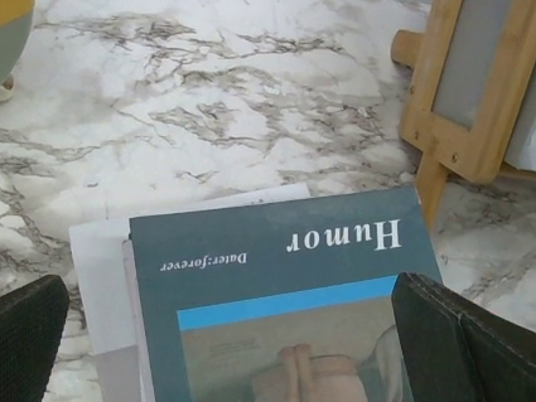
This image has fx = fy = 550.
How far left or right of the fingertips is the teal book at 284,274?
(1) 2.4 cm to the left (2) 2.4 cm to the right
2
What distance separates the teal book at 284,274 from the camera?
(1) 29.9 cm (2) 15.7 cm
1
